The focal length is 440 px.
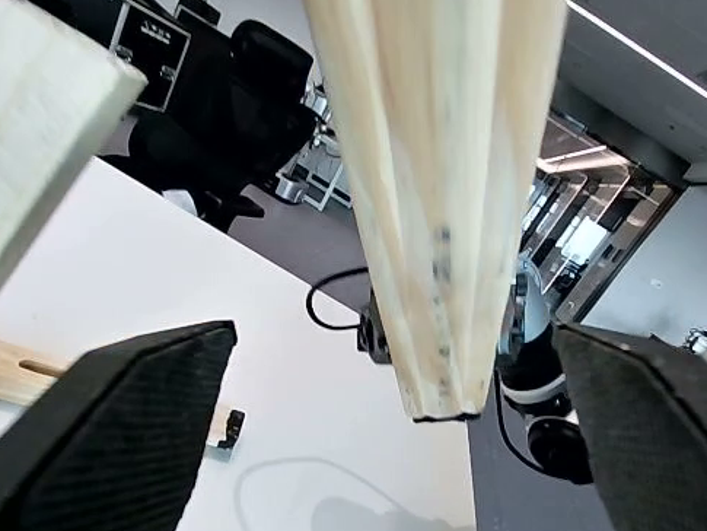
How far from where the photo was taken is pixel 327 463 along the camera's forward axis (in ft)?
1.244

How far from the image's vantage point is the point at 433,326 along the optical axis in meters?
0.109

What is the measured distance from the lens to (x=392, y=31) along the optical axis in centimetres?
7.2

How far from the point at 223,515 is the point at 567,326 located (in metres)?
0.284

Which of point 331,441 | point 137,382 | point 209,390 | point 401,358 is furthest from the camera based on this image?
point 331,441

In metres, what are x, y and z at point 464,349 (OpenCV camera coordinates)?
(0.030, 0.022, 0.115)

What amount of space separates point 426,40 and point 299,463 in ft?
1.180

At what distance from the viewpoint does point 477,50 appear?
0.072 m

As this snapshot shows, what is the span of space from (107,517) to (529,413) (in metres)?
0.359

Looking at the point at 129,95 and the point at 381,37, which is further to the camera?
the point at 129,95

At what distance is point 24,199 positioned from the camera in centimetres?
13.9

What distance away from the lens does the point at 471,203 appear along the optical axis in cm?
9.2

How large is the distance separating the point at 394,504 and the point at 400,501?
10mm

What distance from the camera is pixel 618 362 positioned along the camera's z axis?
0.068m

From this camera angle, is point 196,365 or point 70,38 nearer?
point 196,365

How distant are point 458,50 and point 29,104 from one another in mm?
126

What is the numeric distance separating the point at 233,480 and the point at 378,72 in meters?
0.319

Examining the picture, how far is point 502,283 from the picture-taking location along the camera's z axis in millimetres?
103

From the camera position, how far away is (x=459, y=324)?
109mm

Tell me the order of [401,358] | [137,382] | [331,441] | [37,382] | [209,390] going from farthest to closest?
[331,441] > [37,382] > [401,358] > [209,390] > [137,382]

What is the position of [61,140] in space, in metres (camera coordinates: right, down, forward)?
(-0.083, -0.035, 0.139)

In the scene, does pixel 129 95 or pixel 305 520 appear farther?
pixel 305 520

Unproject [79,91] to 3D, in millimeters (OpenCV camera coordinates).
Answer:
(-77, -49, 138)
